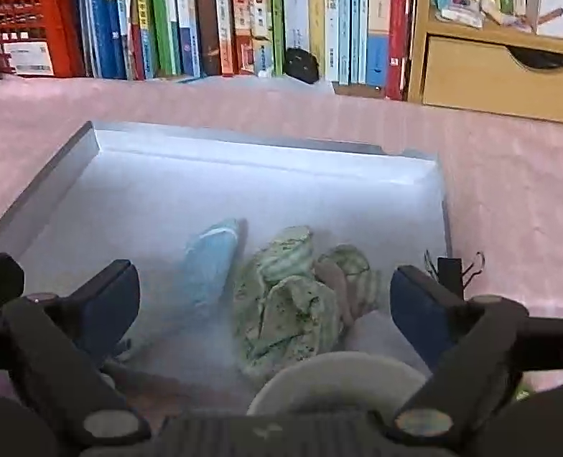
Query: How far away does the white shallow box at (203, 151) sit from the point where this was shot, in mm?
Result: 424
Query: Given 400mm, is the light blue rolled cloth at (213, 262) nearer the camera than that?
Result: Yes.
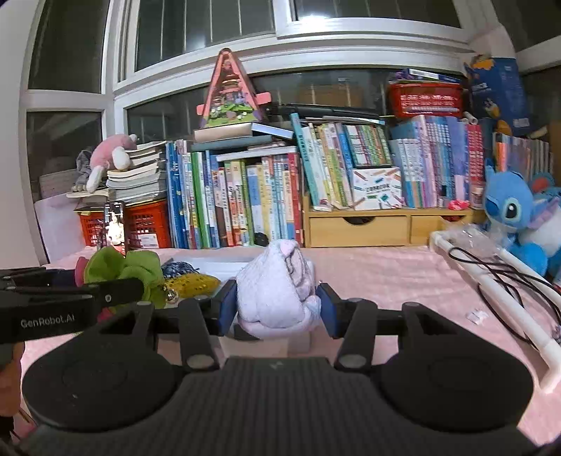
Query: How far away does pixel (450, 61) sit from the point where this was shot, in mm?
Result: 554
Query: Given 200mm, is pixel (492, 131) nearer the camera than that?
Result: No.
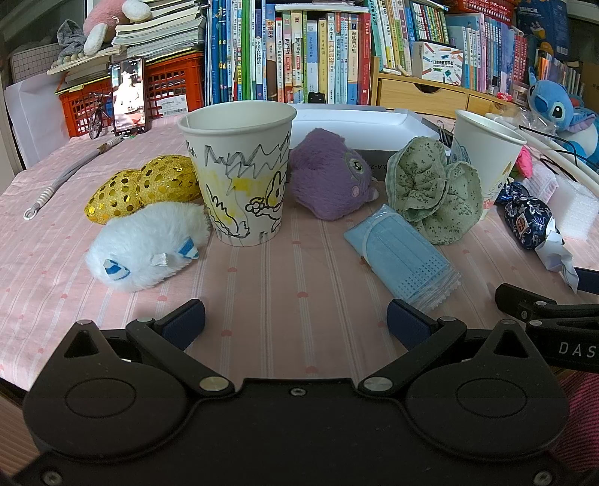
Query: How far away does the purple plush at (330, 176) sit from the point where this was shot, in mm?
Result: 207
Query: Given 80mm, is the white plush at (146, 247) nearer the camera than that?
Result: No.
